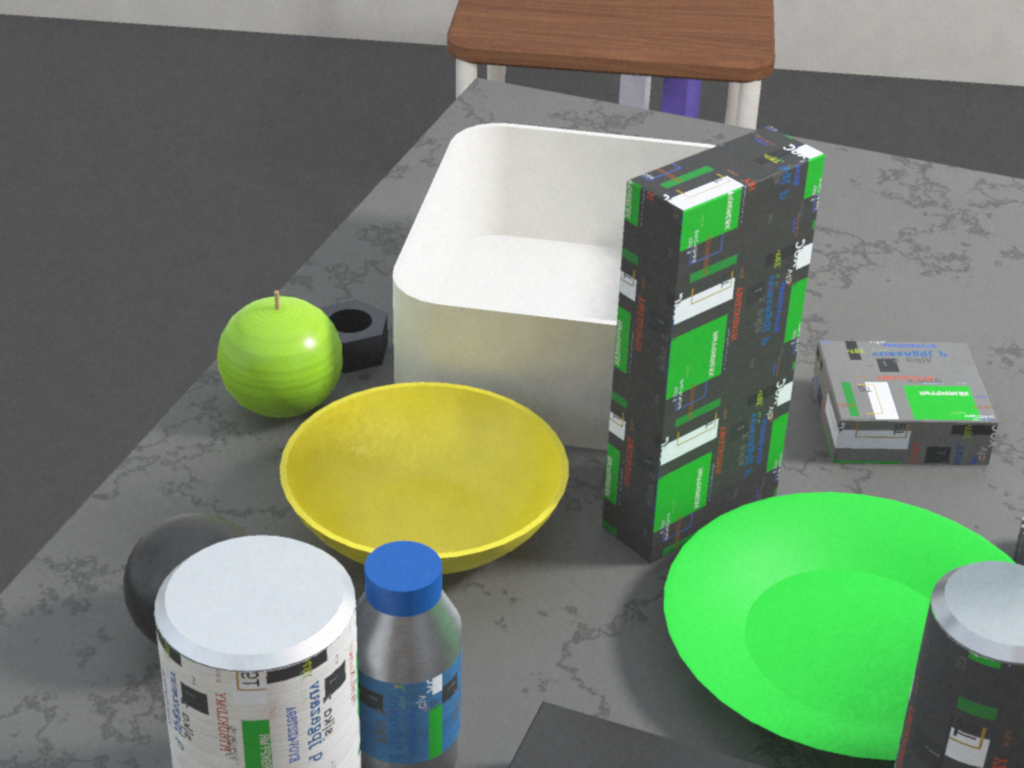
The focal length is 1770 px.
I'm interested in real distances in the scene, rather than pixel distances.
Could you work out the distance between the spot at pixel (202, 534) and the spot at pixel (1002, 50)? It's about 2858 millimetres.
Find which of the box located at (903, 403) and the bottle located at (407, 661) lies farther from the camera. The farther one is the box.
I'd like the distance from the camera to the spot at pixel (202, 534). Somewhere near 758 millimetres.
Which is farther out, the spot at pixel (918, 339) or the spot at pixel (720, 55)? The spot at pixel (720, 55), it's more distant.
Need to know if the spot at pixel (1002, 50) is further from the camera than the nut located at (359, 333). yes
